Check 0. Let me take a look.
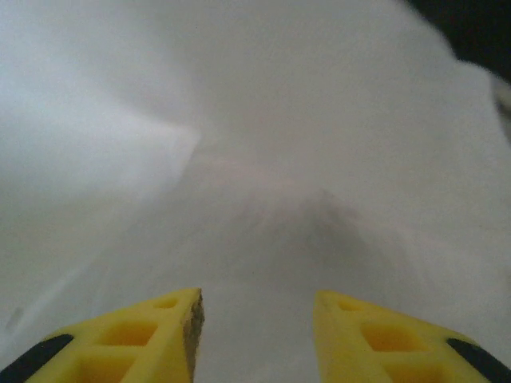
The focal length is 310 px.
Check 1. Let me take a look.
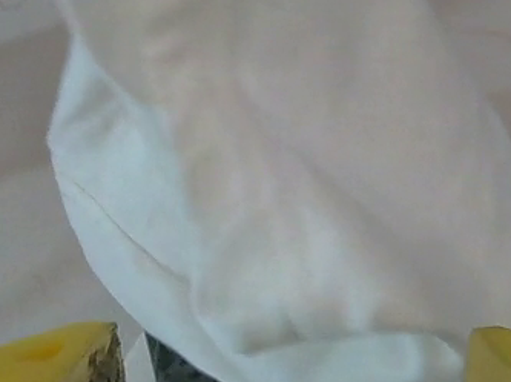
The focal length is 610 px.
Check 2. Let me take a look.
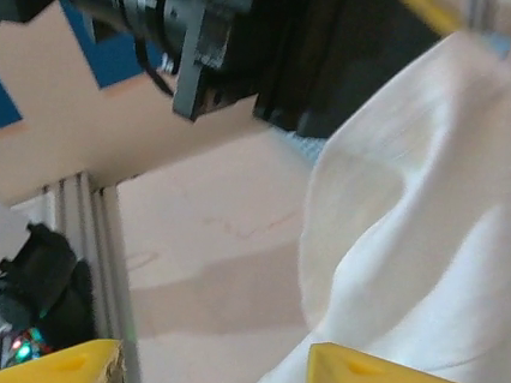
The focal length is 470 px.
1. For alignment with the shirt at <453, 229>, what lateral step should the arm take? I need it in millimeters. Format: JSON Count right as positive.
{"right_mm": 80}
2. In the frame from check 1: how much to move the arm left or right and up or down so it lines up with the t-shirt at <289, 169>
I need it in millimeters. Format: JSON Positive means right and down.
{"right_mm": -1, "down_mm": -15}
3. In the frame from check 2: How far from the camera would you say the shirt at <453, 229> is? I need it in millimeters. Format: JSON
{"answer_mm": 159}
